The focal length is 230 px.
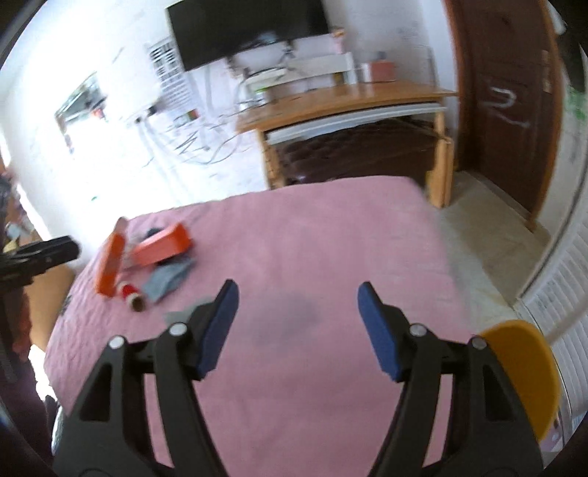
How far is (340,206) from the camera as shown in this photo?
0.817 feet

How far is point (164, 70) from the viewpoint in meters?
1.019

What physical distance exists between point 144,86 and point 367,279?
1754mm

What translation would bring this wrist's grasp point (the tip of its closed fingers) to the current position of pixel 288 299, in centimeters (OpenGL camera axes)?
(-0.9, -1.9, -4.7)

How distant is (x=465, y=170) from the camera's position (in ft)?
4.891

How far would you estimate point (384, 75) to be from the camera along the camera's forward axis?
116.2 centimetres

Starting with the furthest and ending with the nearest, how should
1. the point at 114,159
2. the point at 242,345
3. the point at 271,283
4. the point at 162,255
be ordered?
the point at 114,159
the point at 162,255
the point at 271,283
the point at 242,345

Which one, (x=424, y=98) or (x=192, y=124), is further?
(x=192, y=124)

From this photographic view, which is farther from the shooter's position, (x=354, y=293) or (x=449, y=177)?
(x=449, y=177)

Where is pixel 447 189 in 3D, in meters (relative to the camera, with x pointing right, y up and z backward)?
(0.934, 0.261, -1.168)

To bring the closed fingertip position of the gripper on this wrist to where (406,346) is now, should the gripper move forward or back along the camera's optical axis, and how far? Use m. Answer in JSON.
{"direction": "back", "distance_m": 0.059}

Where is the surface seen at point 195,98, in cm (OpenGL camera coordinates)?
(-68.2, 89.0, -121.2)

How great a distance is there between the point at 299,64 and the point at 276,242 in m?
1.423

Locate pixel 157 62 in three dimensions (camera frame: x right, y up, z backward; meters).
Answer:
(-0.936, 1.127, -0.968)

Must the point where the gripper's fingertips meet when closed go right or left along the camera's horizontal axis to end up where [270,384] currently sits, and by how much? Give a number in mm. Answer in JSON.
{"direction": "left", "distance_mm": 19}

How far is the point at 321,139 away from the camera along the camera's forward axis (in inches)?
47.29

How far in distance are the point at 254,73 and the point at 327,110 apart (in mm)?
661

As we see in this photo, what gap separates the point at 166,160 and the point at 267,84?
910 millimetres

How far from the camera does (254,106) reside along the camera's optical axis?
1.247 metres

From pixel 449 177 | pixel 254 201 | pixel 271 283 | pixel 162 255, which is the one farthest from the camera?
pixel 449 177

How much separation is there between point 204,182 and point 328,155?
3.369ft

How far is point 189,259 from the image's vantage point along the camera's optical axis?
23.5cm

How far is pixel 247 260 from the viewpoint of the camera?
223mm

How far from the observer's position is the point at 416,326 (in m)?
0.076

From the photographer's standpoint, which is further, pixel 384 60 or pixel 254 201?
pixel 384 60

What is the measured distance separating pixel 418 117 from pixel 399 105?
22.82 inches

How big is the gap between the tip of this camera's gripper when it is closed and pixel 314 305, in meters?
0.044
